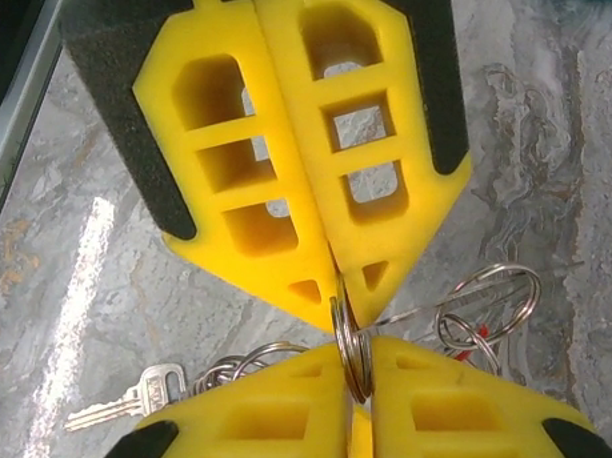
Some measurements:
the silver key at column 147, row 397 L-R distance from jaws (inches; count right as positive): -3.8
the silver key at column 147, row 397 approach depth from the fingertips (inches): 4.0
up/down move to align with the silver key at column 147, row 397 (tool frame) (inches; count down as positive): 4.9
